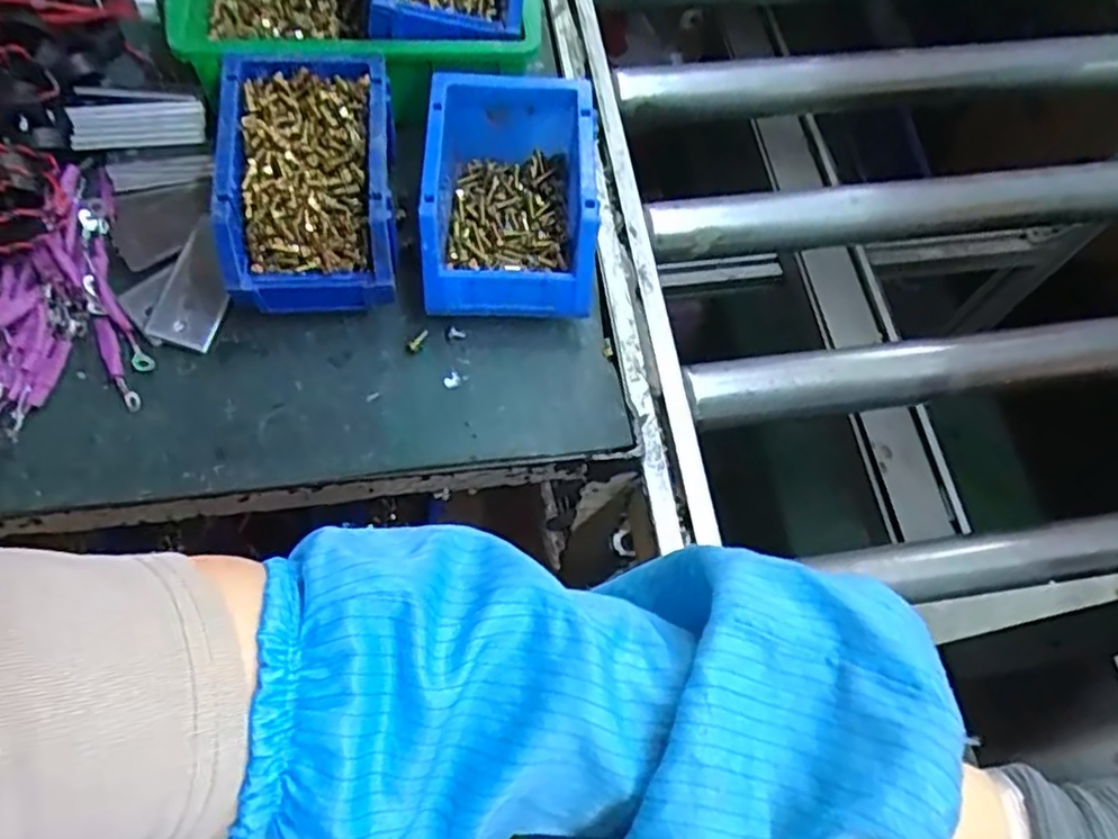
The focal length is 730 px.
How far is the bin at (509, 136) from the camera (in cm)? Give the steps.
Edges: (507, 75), (507, 316)
Physical size: about 16.3 cm
Apparent size = 316 - 75 = 241 px
Distance from the camera = focal length * physical size / apparent size = 730 * 16.3 / 241 = 49.4 cm
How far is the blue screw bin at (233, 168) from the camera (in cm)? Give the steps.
Edges: (302, 58), (302, 313)
Physical size: about 17.0 cm
Apparent size = 313 - 58 = 255 px
Distance from the camera = focal length * physical size / apparent size = 730 * 17.0 / 255 = 48.7 cm
